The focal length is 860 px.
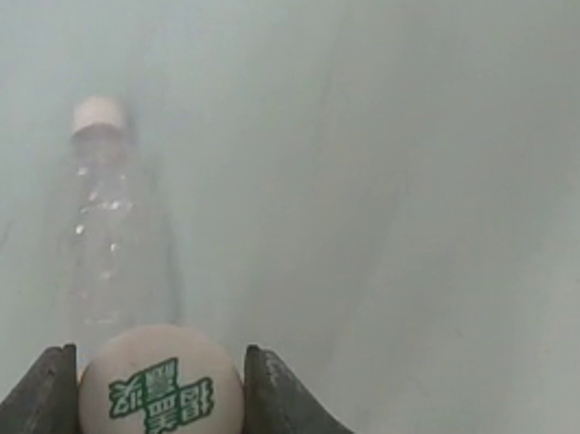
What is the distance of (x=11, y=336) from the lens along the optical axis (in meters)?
0.485

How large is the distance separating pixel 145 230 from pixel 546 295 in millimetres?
219

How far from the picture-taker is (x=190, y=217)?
0.476 metres

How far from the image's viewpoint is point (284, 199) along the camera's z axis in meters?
0.458

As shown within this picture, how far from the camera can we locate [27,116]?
57.4 centimetres

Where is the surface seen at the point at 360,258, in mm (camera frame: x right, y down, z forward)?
(33, 21, 424)

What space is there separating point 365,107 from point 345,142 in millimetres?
23

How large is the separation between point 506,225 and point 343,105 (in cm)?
11.7

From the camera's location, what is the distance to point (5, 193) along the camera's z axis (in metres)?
0.546

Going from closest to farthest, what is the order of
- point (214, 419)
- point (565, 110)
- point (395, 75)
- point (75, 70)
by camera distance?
point (214, 419)
point (565, 110)
point (395, 75)
point (75, 70)

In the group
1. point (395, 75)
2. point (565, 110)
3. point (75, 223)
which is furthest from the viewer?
point (75, 223)

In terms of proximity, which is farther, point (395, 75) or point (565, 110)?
point (395, 75)

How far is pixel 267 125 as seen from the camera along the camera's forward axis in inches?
19.16

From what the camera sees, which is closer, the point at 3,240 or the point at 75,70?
the point at 3,240

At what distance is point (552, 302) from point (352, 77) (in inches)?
6.69

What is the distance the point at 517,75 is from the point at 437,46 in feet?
0.157

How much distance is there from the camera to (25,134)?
56.6cm

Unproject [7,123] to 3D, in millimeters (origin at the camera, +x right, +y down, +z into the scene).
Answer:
(-197, -66, 579)

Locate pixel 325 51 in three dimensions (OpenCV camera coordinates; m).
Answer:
(0.019, -0.093, 0.496)

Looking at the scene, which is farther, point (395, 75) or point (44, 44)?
point (44, 44)

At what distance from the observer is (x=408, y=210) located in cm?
42.7

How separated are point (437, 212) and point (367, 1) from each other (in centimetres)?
14.8

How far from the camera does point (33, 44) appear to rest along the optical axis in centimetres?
60.7
